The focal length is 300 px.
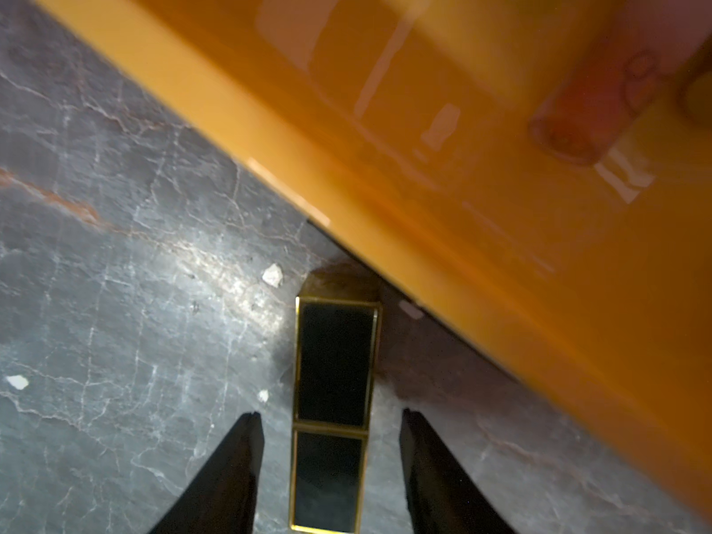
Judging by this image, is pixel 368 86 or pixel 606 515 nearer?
pixel 368 86

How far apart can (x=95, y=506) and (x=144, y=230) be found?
12.1cm

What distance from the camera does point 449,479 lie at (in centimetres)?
7.1

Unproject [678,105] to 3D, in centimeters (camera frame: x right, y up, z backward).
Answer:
(8.4, 4.0, -8.6)

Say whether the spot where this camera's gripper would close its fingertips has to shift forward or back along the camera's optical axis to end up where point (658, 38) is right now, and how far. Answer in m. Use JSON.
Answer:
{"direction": "back", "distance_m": 0.026}

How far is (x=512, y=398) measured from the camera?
0.358 feet

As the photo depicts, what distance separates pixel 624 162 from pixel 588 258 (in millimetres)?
26

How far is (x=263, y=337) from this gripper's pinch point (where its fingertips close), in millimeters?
36

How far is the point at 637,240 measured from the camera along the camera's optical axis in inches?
3.70

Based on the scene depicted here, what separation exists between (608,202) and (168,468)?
17.7 cm

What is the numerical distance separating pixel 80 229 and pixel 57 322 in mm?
37

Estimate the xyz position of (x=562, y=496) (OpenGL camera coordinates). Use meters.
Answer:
(0.074, -0.078, -0.118)

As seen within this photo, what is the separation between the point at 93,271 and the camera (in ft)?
0.324

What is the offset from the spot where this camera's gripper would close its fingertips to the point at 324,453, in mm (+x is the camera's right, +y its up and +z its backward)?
(-1, -2, 7)

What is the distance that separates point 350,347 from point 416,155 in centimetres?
5.3

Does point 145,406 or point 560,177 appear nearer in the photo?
point 560,177

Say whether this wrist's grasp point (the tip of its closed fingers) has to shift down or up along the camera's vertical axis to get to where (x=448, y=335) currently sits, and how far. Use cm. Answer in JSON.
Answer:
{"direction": "up", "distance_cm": 2.8}

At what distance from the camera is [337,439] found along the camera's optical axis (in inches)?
3.43

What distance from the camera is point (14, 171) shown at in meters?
0.091

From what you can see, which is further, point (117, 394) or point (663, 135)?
point (117, 394)

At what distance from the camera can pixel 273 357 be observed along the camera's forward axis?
0.348ft

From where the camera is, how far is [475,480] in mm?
117

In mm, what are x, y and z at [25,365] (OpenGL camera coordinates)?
(-132, -37, -107)

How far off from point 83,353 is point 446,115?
0.488ft

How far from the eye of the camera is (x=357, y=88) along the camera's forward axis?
0.083m
